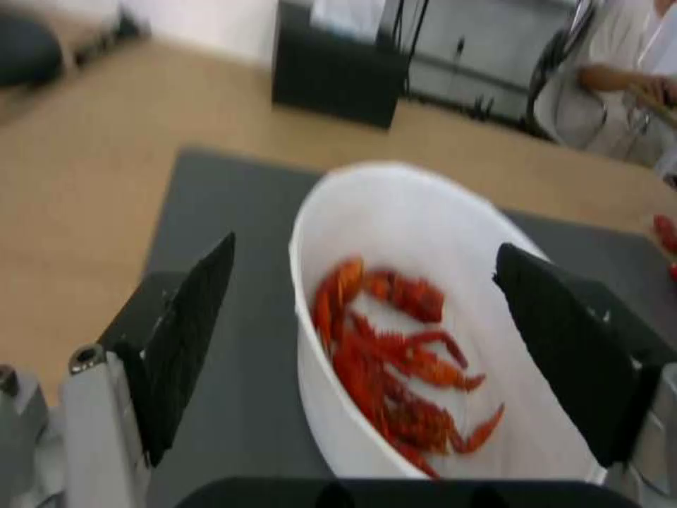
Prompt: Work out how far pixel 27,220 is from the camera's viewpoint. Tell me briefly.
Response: The estimated depth of pixel 27,220 from the camera is 30.3 cm.

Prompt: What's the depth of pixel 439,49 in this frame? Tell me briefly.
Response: In this image, the depth of pixel 439,49 is roughly 282.3 cm.

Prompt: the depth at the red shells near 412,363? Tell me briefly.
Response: The distance between the lens and the red shells near 412,363 is 29.2 cm.

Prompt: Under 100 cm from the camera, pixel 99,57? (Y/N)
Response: Y

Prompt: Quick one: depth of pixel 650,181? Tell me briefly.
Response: The estimated depth of pixel 650,181 from the camera is 86.7 cm.

